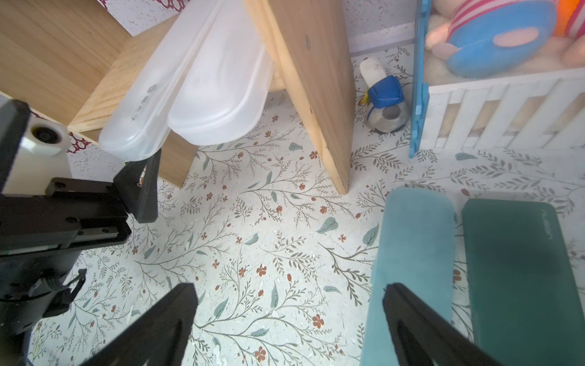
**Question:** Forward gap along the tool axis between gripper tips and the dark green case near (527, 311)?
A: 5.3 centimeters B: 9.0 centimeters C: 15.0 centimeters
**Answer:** A

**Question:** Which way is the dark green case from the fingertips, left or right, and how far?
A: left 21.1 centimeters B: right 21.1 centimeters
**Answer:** B

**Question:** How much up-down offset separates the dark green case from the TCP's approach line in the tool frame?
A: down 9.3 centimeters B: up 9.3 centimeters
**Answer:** A

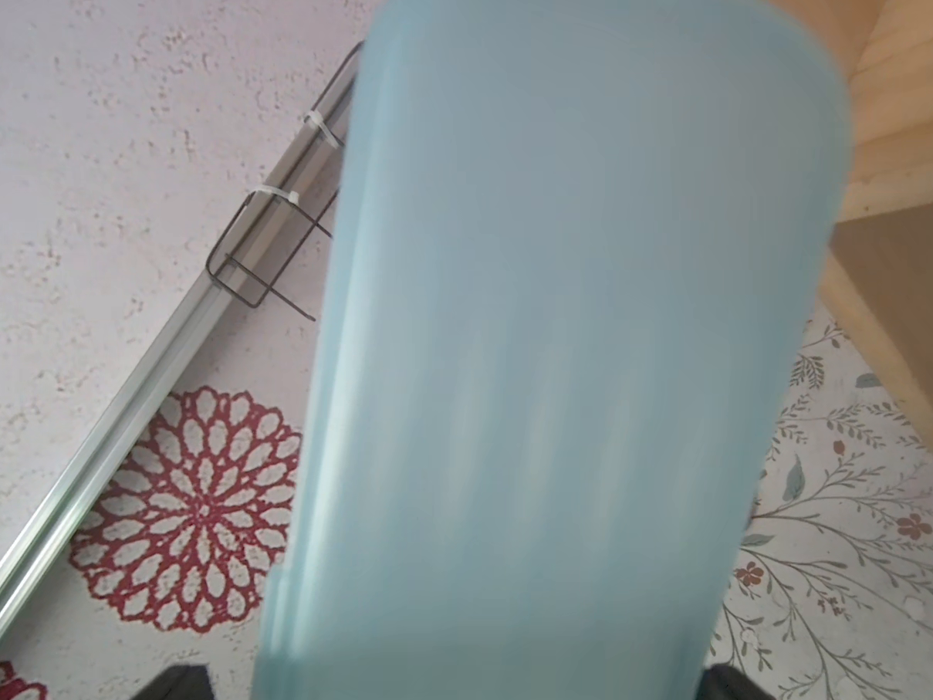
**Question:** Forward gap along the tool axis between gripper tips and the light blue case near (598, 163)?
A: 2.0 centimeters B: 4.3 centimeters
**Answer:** A

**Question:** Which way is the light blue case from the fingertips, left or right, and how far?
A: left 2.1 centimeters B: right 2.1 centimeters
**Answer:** B

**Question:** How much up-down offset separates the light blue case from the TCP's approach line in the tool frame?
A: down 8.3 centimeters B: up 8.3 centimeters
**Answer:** B

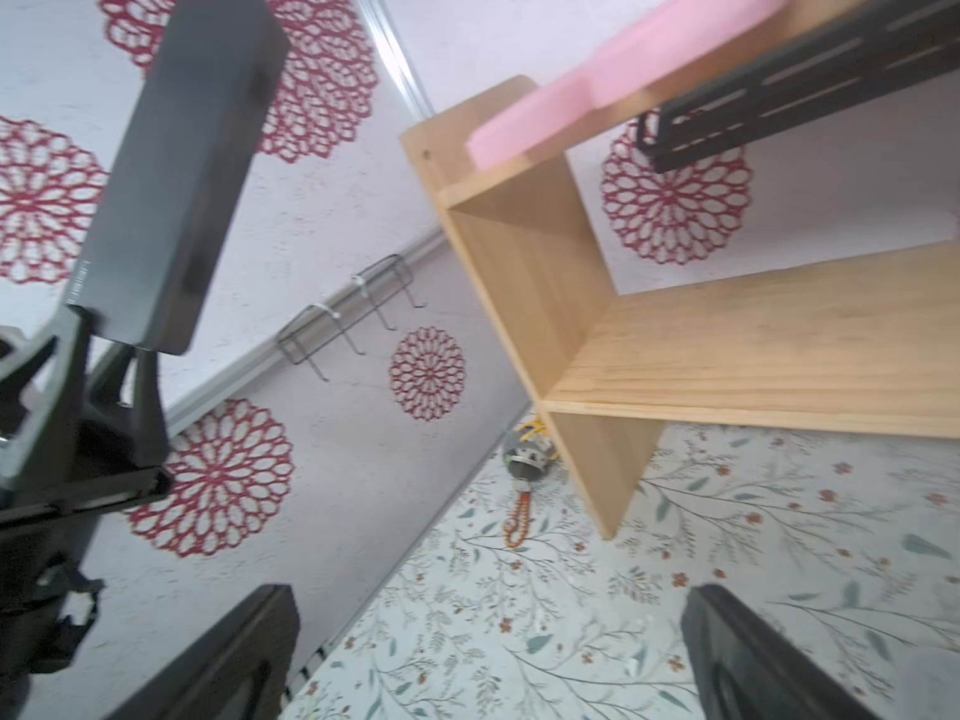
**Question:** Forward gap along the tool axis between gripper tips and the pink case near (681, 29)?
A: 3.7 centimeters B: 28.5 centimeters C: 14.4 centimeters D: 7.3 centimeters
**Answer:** C

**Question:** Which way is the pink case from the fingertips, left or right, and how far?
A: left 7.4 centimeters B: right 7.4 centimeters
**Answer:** B

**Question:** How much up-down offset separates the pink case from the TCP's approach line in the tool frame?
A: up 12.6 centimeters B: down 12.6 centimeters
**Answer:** A

